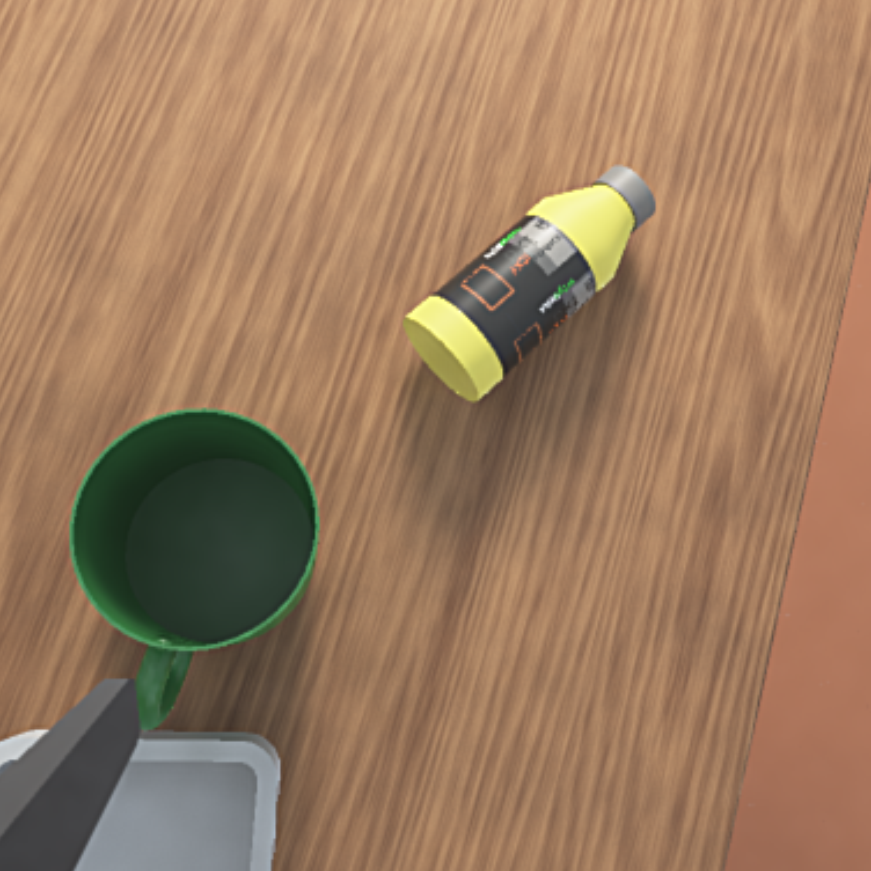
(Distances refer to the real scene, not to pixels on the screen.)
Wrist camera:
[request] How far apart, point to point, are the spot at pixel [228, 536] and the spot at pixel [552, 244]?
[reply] approx. 189 mm
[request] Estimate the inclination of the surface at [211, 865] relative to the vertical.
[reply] approx. 90°
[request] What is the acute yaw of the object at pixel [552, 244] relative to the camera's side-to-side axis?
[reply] approx. 43°
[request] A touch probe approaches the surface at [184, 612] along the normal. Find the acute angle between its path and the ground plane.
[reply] approx. 90°
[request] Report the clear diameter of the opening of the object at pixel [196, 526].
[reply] approx. 79 mm
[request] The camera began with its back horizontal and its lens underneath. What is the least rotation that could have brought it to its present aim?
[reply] approx. 12°
